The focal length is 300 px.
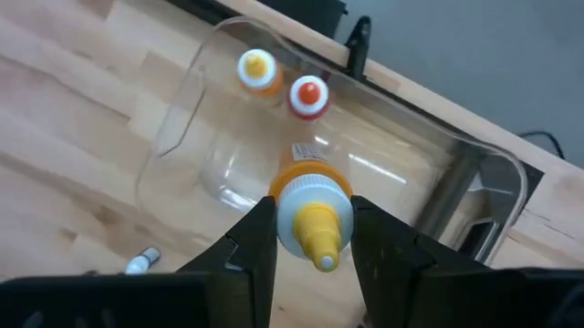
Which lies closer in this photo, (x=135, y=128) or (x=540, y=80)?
(x=135, y=128)

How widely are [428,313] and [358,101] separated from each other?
26.6cm

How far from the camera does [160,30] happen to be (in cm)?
31.0

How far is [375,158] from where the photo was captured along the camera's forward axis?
31.3cm

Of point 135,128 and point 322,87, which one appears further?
point 135,128

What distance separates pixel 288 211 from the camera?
0.318 ft

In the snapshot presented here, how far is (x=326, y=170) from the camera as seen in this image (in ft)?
0.372

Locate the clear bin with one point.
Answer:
(192,100)

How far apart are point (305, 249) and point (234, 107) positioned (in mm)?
249

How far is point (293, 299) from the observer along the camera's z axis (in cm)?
32.3

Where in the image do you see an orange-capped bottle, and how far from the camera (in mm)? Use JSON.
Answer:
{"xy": [256, 70], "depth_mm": 208}

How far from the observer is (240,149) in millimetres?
316

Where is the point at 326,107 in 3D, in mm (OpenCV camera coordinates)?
(28, -43, 227)

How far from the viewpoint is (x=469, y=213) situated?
0.312m

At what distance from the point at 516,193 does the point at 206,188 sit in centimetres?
31.1

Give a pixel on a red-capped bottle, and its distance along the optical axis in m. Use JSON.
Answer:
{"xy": [309, 96], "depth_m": 0.208}

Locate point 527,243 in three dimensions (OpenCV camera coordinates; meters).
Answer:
(0.255, 0.086, 0.313)

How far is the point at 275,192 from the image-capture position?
110 mm

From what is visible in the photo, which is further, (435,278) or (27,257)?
(27,257)

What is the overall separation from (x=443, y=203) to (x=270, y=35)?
242mm

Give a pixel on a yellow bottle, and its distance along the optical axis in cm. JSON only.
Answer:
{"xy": [309, 206], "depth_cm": 9.5}
